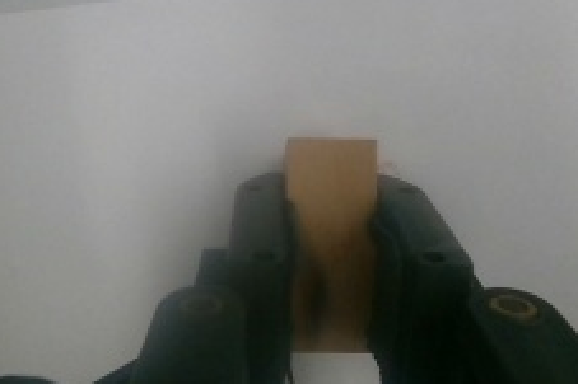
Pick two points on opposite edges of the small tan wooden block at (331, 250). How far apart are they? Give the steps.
Real size ≈ 3.4 cm
Endpoints: (331, 141), (331, 349)
Size in the image = 349 − 141 = 208 px
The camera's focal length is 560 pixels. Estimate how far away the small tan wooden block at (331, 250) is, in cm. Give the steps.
Distance = focal length × real size ÷ size in the image = 560 × 3.4 ÷ 208 = 9.2 cm
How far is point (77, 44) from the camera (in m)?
0.11
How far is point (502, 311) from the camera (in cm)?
7.1
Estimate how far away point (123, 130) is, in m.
0.11
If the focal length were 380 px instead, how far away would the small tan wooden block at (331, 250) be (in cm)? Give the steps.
Distance = focal length × real size ÷ size in the image = 380 × 3.4 ÷ 208 = 6.2 cm
